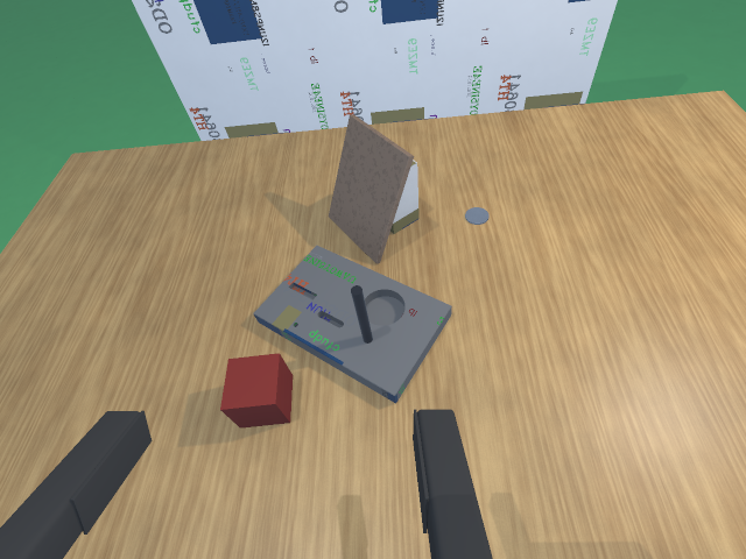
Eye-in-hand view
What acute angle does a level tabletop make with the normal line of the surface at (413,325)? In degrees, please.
90 degrees
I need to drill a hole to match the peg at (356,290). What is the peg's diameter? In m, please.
0.007 m
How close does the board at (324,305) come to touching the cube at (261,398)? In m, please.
0.021 m
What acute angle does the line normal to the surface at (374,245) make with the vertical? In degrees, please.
66 degrees
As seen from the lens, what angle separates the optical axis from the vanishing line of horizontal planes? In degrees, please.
52 degrees
